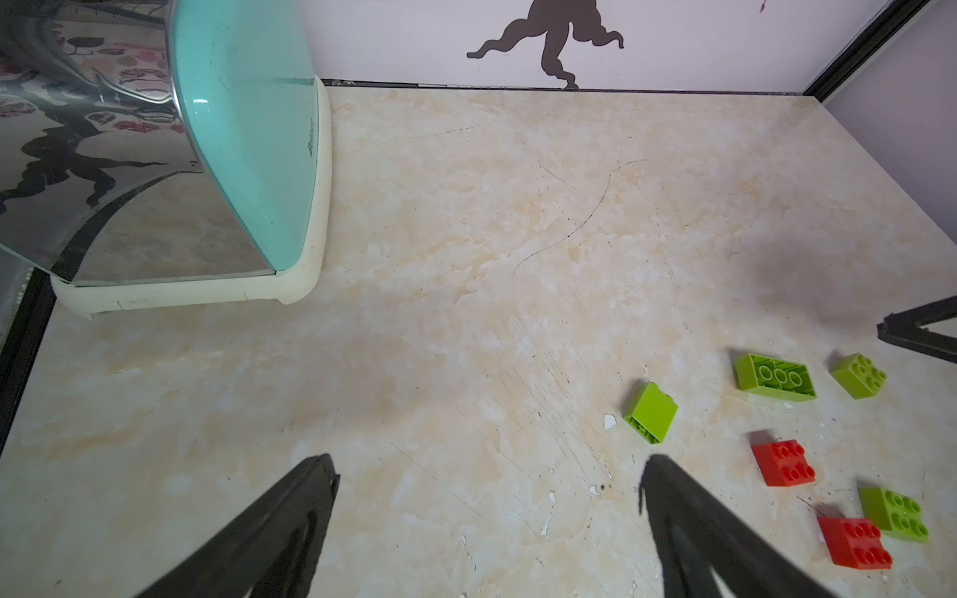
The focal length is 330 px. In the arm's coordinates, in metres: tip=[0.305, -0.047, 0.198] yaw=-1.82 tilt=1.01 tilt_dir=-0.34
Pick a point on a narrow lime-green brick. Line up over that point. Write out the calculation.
Narrow lime-green brick: pixel (653, 412)
Going straight down, the gripper lands at: (447, 489)
Gap right in the picture ≈ 0.177 m
Gap up in the picture ≈ 0.055 m
Picture right, in the arm's axes = (cos(yaw), sin(yaw)) = (cos(-1.82), sin(-1.82)) = (-0.247, -0.969)
Picture up, in the arm's axes = (-sin(yaw), cos(yaw)) = (0.969, -0.247)
Move = gap right × picture right + gap up × picture up = 0.177 × (-0.247, -0.969) + 0.055 × (0.969, -0.247) = (0.010, -0.185) m
Goal = tip + move = (0.305, -0.047) + (0.010, -0.185) = (0.315, -0.232) m
Length of the move = √(0.010² + (-0.185)²) = 0.185 m
Lined up already (within 0.02 m)? 0.185 ≥ 0.02, so no
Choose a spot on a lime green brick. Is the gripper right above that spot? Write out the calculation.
Lime green brick: pixel (775, 378)
Going straight down, the gripper lands at: (447, 489)
Gap right in the picture ≈ 0.311 m
Gap up in the picture ≈ 0.087 m
Picture right, in the arm's axes = (cos(yaw), sin(yaw)) = (cos(-1.82), sin(-1.82)) = (-0.247, -0.969)
Picture up, in the arm's axes = (-sin(yaw), cos(yaw)) = (0.969, -0.247)
Move = gap right × picture right + gap up × picture up = 0.311 × (-0.247, -0.969) + 0.087 × (0.969, -0.247) = (0.007, -0.323) m
Goal = tip + move = (0.305, -0.047) + (0.007, -0.323) = (0.312, -0.370) m
Length of the move = √(0.007² + (-0.323)²) = 0.323 m
Lined up (within 0.02 m)? 0.323 ≥ 0.02, so no
